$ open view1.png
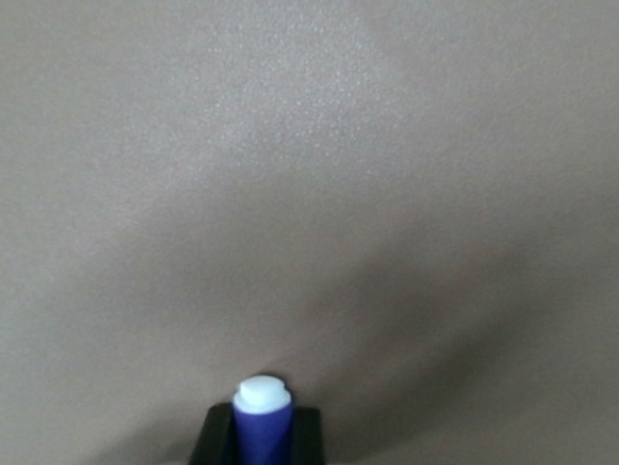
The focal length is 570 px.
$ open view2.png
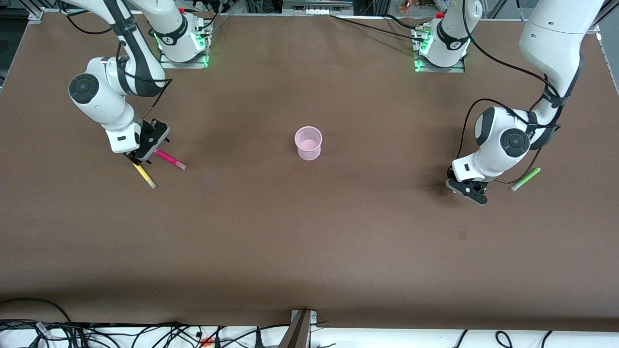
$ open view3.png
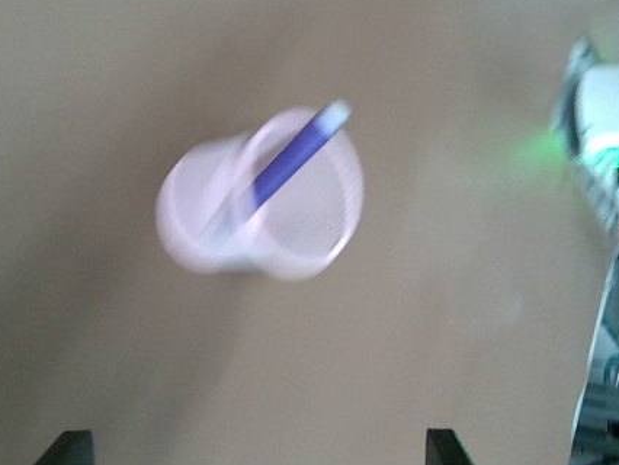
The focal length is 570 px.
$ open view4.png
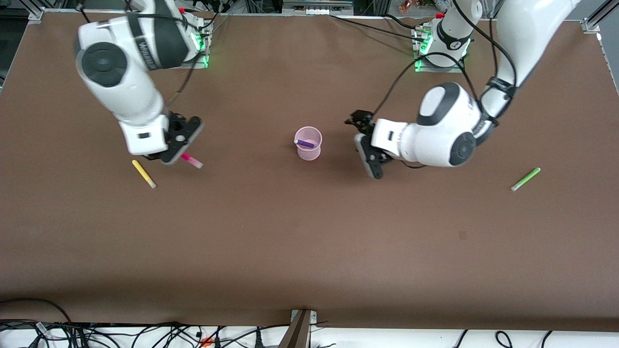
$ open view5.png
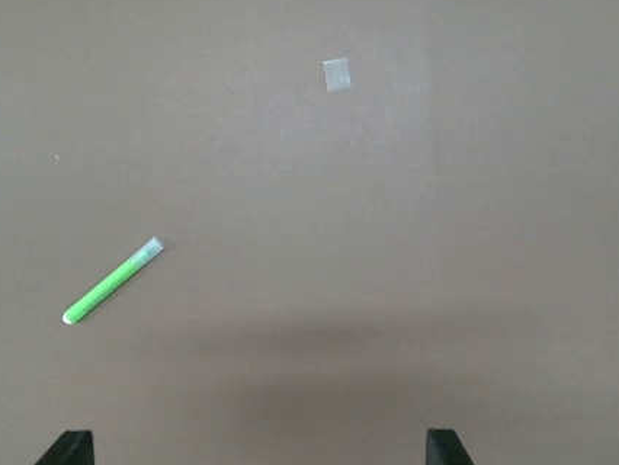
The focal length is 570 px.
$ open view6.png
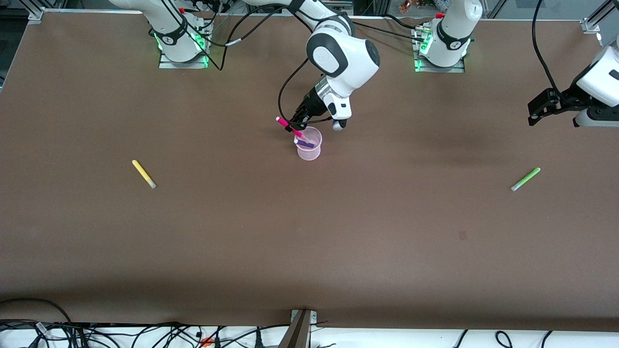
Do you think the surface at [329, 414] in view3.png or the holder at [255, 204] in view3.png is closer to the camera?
holder at [255, 204] in view3.png
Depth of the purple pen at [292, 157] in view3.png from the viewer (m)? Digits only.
0.289
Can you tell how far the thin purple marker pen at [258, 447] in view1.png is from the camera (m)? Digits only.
0.142
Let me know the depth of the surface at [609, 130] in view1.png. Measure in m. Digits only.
0.143
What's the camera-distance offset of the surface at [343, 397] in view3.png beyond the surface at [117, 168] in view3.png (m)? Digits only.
0.123
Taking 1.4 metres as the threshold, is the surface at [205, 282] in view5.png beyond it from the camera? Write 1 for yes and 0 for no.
0
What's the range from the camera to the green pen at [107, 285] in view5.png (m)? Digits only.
0.579
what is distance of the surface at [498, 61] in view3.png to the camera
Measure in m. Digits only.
0.659
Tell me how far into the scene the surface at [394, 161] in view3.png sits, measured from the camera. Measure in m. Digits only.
0.527
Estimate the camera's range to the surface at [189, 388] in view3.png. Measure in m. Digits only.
0.379
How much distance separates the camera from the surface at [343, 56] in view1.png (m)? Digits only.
0.143
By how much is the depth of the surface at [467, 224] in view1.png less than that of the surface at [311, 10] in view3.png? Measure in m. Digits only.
0.318
